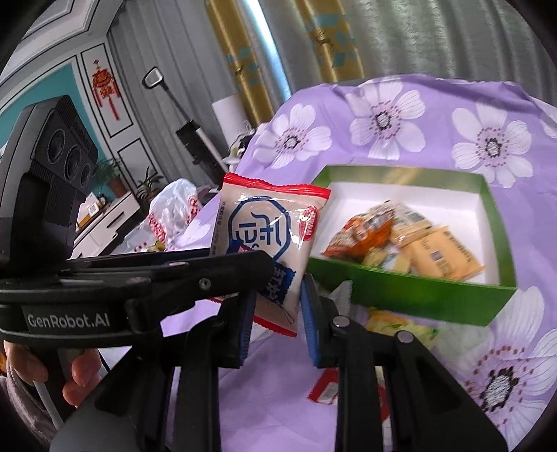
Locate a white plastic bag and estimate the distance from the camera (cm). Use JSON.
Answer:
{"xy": [174, 212], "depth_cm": 76.0}

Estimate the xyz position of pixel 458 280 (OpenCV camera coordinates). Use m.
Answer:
(0.190, 0.056, 0.163)

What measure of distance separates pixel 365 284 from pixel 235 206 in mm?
136

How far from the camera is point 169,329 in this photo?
252 millimetres

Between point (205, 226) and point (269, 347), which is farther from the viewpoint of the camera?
point (205, 226)

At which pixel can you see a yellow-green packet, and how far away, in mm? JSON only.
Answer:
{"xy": [400, 323], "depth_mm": 161}

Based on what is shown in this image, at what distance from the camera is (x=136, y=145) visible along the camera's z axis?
1.814 m

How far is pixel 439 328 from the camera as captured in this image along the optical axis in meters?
0.153

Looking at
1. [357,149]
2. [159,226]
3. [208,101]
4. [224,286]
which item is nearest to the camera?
[224,286]

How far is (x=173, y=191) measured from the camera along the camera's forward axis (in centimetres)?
74.8

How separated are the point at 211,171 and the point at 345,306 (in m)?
1.359

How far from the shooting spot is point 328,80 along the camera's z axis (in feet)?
2.676

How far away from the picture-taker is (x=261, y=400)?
0.155 m

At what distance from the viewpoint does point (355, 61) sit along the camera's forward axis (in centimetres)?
69.9

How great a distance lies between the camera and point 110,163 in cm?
156.2

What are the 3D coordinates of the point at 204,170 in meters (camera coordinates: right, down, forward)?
(-0.508, -0.385, 1.357)

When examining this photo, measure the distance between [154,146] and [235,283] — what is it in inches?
95.22

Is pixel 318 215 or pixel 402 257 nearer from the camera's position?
pixel 318 215

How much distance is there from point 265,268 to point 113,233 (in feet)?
6.948
